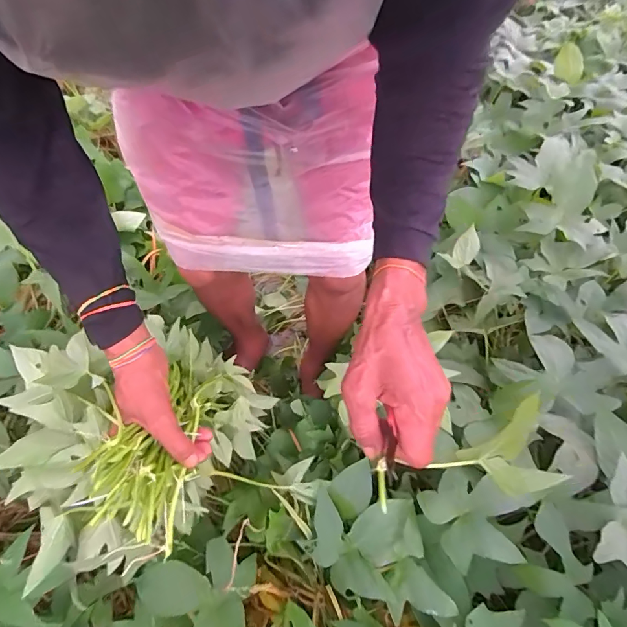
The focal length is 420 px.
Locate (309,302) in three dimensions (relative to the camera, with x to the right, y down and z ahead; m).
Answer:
(-0.008, -0.020, 0.755)

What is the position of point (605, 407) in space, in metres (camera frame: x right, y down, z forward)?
(0.385, 0.123, 0.566)

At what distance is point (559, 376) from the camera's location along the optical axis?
608 millimetres

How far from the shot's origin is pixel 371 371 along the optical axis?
0.343 m

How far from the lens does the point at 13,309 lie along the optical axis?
0.767 meters

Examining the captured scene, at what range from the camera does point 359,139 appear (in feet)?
1.645

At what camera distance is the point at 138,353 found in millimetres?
399

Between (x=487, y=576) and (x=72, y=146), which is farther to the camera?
(x=487, y=576)

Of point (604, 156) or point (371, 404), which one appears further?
point (604, 156)

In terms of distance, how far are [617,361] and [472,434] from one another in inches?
8.65

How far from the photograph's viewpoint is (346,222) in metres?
0.563

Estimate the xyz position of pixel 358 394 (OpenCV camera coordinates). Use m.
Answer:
(0.036, 0.065, 0.342)

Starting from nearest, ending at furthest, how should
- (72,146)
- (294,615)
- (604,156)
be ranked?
1. (72,146)
2. (294,615)
3. (604,156)

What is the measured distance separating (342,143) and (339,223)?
101mm

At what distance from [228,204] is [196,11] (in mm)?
346

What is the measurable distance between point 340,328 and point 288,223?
22.9 cm

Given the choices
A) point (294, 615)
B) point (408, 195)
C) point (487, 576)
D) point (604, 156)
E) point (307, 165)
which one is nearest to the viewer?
point (408, 195)

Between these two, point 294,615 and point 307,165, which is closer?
point 294,615

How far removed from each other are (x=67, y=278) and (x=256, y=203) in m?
0.281

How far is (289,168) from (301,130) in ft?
0.170

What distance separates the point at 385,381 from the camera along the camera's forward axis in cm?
34.1

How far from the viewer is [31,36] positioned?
0.795 feet

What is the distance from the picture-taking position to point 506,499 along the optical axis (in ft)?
1.756
